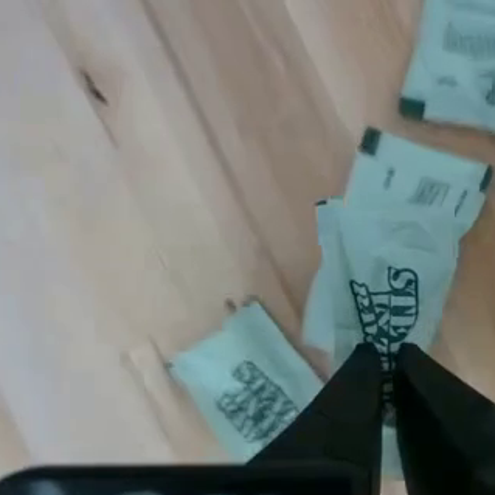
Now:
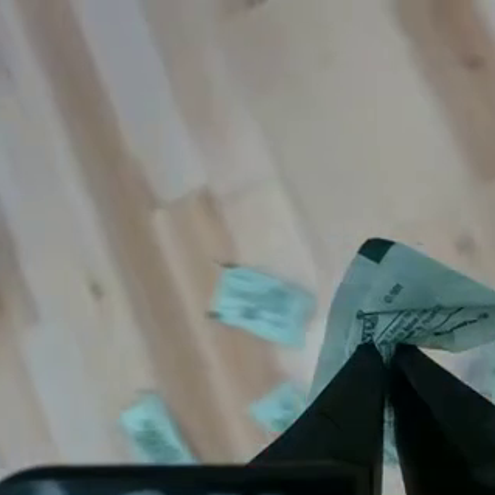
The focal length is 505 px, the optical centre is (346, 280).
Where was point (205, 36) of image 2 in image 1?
out of view
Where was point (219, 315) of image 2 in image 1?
[428, 104]
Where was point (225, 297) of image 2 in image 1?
[447, 54]
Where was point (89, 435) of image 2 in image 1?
[96, 418]
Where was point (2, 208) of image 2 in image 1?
out of view
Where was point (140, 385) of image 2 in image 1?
[218, 294]
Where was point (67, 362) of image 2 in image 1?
[27, 258]
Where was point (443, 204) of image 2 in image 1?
out of view
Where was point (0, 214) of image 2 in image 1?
out of view
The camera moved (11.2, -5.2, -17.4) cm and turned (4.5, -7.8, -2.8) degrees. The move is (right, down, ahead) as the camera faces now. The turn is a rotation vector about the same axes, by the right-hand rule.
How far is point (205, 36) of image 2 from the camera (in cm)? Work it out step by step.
Same point in image 1: out of view, so can't triangulate
Estimated depth ≈ 29.6 cm
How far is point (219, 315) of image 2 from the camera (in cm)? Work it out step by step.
Same point in image 1: (428, 104)
Lens distortion: small
Corrected for the turn = (428, 104) rotated by (-4.5, 7.8, 2.8) degrees = (505, 148)
Disparity in x = 505 - 219 = 286 px
Pixels from centre = 505 - 346 = 159 px
Depth = (focal length × move right - pixels from centre × move ahead) / disparity = (505 × 11.2 - 159 × (-17.4)) / 286 = (5656 - (-2766.6)) / 286 = 8422.6 / 286 = 29.4 cm
